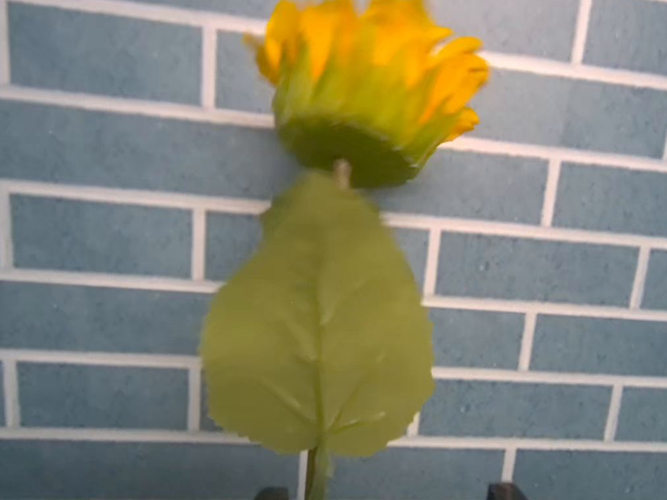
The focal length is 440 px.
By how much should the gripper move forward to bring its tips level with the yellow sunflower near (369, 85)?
Roughly 9.2 cm ahead of the tips.
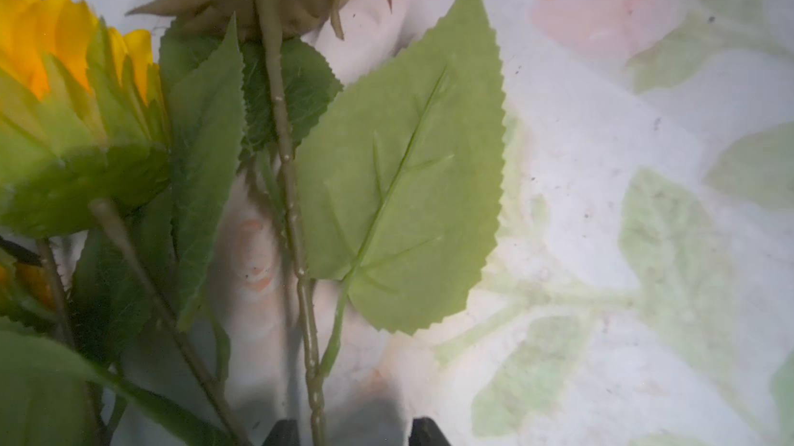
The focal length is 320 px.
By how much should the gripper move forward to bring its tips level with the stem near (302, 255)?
Roughly 2.5 cm ahead of the tips.
